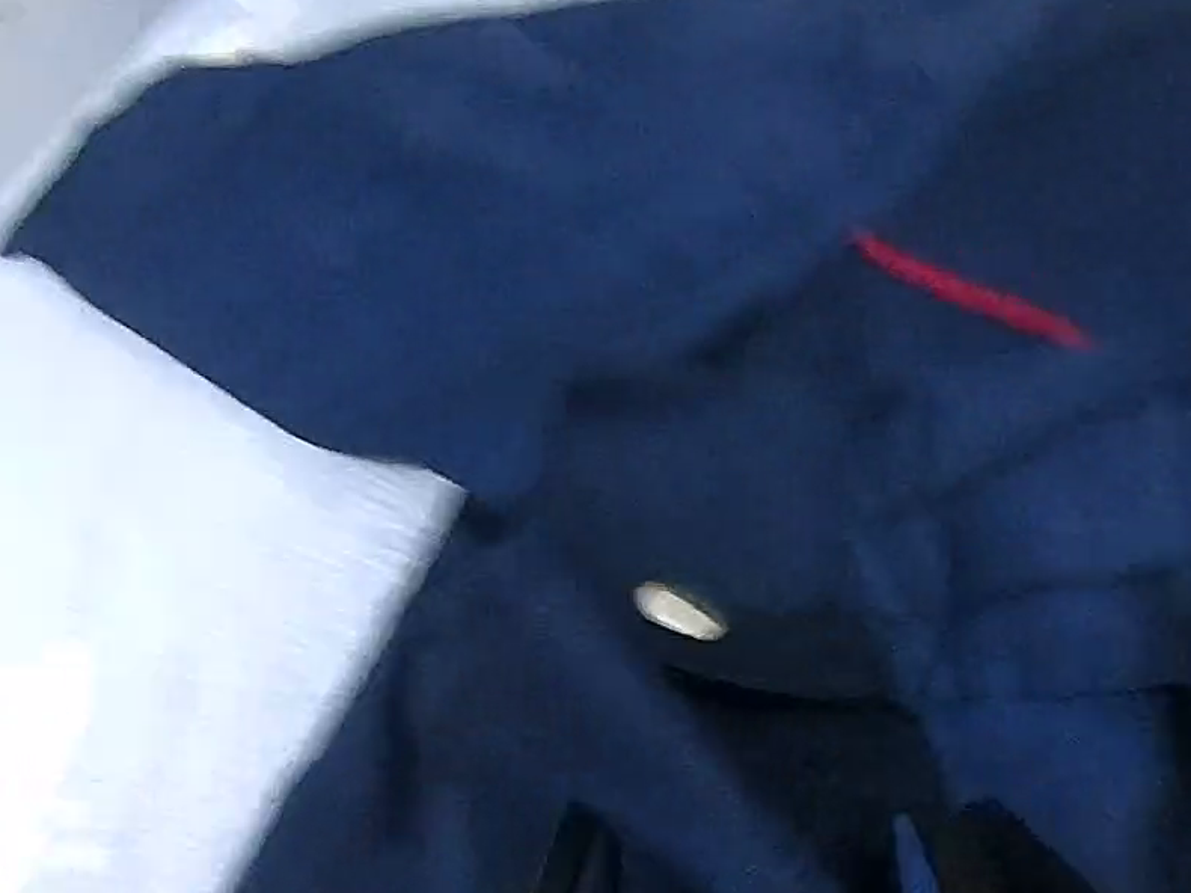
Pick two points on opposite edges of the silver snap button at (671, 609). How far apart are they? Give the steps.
Physical size: about 1.8 cm
Opposite edges: (635, 591), (724, 636)
Size in the image = sqrt((724 - 635)^2 + (636 - 591)^2) = 100 px
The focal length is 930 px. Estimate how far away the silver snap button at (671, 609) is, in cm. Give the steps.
Depth = focal length * physical size / size in the image = 930 * 1.8 / 100 = 16.7 cm
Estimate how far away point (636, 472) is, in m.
0.17
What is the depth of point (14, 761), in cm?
21.0
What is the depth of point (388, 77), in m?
0.30
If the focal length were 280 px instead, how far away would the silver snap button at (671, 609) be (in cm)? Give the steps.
Depth = focal length * physical size / size in the image = 280 * 1.8 / 100 = 5.0 cm
